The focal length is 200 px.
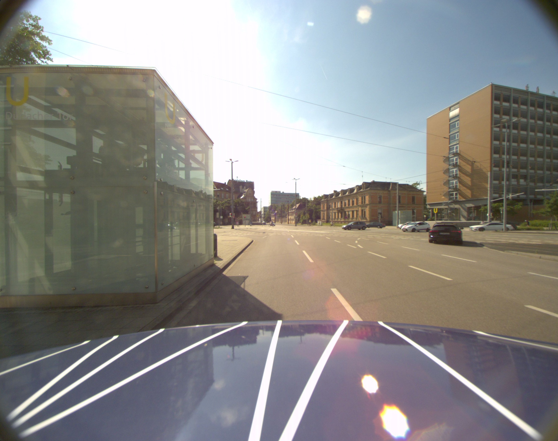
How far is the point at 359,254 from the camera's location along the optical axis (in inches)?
373

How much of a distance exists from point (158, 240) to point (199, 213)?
2.04m

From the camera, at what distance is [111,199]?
3.34 m

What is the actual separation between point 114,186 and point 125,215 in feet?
1.75

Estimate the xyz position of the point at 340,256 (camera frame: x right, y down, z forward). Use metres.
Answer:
(2.75, 1.55, 8.85)

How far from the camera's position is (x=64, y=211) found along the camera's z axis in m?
3.31

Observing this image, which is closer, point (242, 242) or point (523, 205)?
point (242, 242)

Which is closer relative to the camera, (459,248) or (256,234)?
(459,248)

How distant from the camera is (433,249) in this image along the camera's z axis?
11.5 m

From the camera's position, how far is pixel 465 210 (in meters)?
59.0

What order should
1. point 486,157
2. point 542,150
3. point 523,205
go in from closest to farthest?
point 523,205 < point 486,157 < point 542,150

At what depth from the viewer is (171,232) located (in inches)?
159

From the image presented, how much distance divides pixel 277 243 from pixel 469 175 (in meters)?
71.8

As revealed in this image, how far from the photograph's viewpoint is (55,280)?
3.34 metres

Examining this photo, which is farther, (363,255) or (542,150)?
(542,150)

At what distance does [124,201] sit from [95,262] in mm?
1150

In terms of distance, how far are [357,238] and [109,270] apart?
60.2ft

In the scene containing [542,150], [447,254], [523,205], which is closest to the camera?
[447,254]

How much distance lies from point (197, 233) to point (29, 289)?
3032 millimetres

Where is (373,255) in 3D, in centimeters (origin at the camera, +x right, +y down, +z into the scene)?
(442, 153, 926)

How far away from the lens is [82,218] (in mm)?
3332

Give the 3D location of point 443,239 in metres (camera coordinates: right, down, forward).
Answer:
(10.54, 1.09, 12.66)

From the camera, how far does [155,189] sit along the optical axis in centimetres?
349
